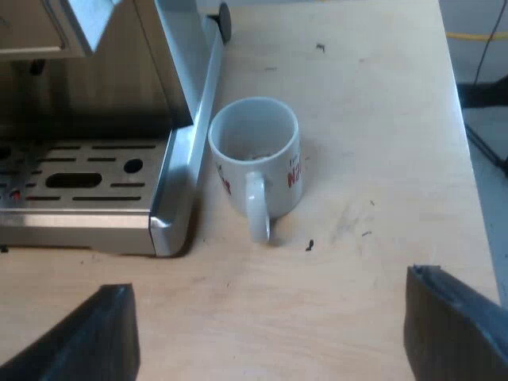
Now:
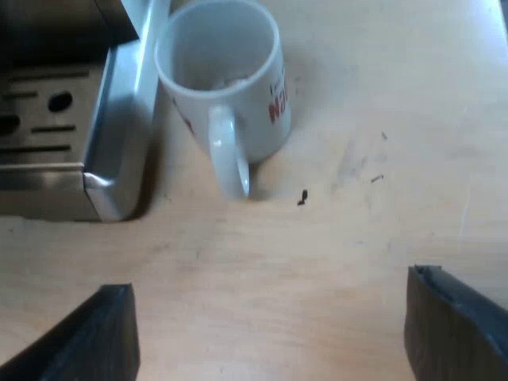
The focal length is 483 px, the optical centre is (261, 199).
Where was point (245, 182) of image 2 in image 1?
[268, 231]
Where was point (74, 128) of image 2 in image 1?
[143, 184]
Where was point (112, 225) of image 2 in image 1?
[162, 260]
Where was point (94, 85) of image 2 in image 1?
[159, 155]
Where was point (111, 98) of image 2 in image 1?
[171, 164]
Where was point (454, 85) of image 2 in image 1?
[426, 168]
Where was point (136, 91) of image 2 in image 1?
[188, 162]
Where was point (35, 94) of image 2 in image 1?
[114, 159]
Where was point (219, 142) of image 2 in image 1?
[253, 197]
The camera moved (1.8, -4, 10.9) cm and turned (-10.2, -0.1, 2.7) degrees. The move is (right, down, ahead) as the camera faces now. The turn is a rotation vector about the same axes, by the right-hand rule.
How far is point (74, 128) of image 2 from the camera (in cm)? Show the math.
Match in image 1: (143, 184)
Lens distortion: small
Corrected for the turn = (143, 184) rotated by (10.2, 0.1, -2.7) degrees = (139, 102)
Disparity in x = 139 - 74 = 65 px
Pixels from centre = 139 - 261 = -122 px
Depth = (focal length · move right - pixels from centre · move ahead) / disparity = (483 · 1.8 - (-122) · 10.9) / 65 = (869.4 - (-1329.8)) / 65 = 2199.2 / 65 = 33.8 cm
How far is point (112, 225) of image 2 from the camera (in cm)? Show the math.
Match in image 1: (162, 260)
Lens distortion: small
Corrected for the turn = (162, 260) rotated by (10.2, 0.1, -2.7) degrees = (165, 178)
Disparity in x = 165 - 112 = 53 px
Pixels from centre = 165 - 261 = -96 px
Depth = (focal length · move right - pixels from centre · move ahead) / disparity = (483 · 1.8 - (-96) · 10.9) / 53 = (869.4 - (-1046.4)) / 53 = 1915.8 / 53 = 36.1 cm
